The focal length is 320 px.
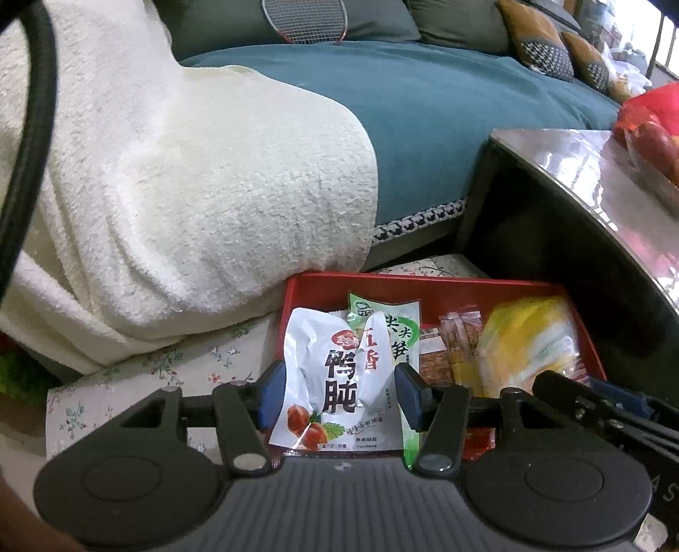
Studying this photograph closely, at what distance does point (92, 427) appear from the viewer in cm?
21.6

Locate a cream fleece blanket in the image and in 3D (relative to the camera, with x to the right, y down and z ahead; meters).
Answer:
(203, 178), at (-0.099, -0.082, 0.199)

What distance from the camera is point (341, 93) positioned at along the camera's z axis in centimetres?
28.0

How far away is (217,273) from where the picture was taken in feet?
0.711

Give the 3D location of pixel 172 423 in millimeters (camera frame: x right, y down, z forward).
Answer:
(-43, 33, 67)

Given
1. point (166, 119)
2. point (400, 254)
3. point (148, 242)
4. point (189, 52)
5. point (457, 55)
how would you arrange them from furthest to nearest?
point (457, 55), point (189, 52), point (400, 254), point (166, 119), point (148, 242)

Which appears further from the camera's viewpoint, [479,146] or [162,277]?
[479,146]

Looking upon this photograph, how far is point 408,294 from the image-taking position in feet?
0.948

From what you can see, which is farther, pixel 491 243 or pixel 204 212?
pixel 491 243

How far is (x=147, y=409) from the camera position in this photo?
2.89 inches

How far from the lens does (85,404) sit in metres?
0.231

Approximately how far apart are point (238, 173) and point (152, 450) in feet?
0.639

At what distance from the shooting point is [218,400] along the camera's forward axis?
88 millimetres

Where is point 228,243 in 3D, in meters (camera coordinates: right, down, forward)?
(-0.080, -0.036, 0.210)

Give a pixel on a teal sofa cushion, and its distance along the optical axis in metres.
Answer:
(424,110), 0.275 metres

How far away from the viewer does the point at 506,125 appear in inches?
12.19

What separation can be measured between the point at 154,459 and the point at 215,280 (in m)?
0.180

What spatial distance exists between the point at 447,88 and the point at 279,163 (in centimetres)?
28.1

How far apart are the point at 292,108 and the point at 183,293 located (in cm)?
18.9
